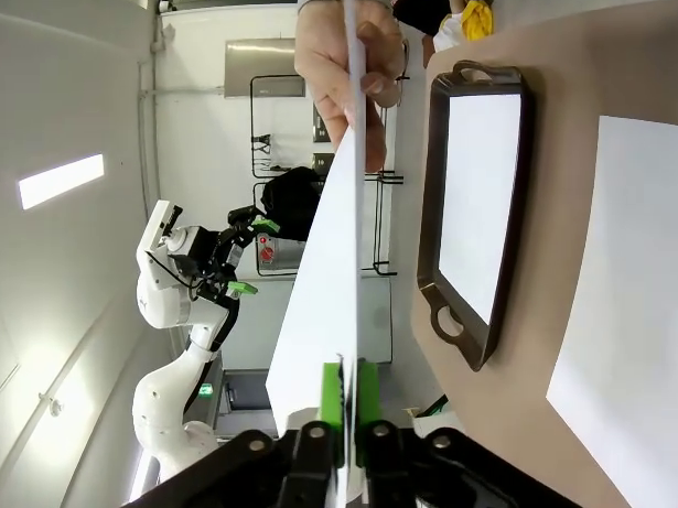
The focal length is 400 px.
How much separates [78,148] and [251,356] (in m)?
3.155

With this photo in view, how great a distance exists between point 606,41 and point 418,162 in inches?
127.13

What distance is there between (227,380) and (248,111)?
127.58 inches

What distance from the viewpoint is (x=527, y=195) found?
0.409 metres

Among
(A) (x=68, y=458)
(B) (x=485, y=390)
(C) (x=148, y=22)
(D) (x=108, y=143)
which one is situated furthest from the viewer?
(C) (x=148, y=22)

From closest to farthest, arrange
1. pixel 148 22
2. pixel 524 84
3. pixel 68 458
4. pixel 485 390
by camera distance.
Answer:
pixel 524 84 → pixel 485 390 → pixel 68 458 → pixel 148 22

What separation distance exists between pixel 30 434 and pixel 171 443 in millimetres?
1743

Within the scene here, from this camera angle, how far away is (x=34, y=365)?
5.887 ft

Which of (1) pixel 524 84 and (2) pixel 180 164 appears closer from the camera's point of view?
(1) pixel 524 84

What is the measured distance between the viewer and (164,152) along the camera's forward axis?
12.348 feet

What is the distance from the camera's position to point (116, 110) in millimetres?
2962

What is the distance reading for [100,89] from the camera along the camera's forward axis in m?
2.641

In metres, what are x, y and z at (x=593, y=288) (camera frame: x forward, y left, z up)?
(0.305, -0.228, -0.029)

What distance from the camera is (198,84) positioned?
3579mm

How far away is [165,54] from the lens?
136.54 inches

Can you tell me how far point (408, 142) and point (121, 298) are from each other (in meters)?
2.987

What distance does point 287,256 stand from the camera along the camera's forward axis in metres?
4.344

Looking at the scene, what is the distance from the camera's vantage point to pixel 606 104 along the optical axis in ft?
0.874

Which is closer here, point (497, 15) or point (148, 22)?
point (497, 15)

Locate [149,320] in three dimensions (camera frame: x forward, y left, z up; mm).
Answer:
(649, 338, -116)

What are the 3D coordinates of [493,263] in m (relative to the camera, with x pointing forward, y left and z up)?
(0.491, -0.200, -0.012)

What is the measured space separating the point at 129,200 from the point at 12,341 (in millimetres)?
2028

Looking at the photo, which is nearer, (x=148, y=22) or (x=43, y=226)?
(x=43, y=226)
